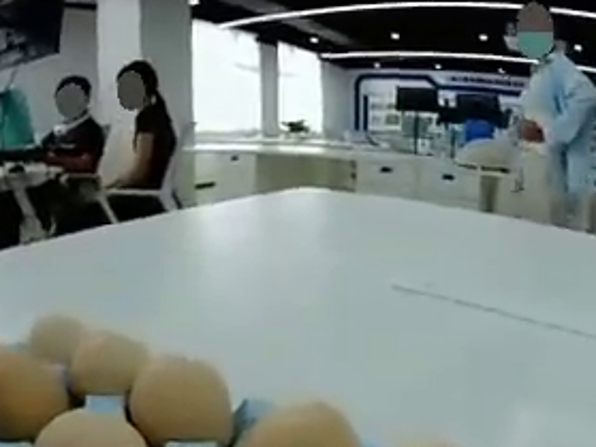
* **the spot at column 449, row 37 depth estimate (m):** 6.33
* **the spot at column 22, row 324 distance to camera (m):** 0.31
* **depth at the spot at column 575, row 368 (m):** 0.29
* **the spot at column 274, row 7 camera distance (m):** 5.72
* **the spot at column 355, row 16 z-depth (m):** 5.88
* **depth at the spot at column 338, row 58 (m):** 6.30
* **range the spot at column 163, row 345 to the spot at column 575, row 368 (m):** 0.32
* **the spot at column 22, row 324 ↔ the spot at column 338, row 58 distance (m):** 6.54
